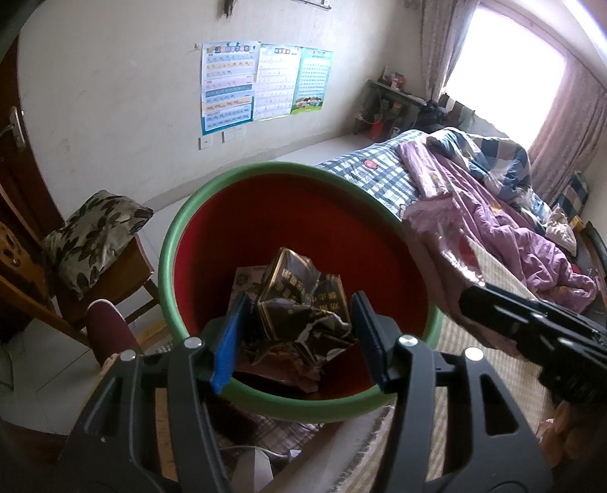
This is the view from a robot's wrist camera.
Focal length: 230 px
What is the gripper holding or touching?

The gripper's jaws are around a crumpled dark wrapper with gold markings.

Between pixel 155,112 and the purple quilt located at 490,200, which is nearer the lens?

pixel 155,112

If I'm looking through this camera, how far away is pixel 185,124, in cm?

110.1

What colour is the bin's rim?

The bin's rim is green.

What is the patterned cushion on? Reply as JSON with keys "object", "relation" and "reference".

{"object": "patterned cushion", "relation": "on", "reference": "wooden chair"}

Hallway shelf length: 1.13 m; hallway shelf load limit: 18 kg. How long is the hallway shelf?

1.13 m

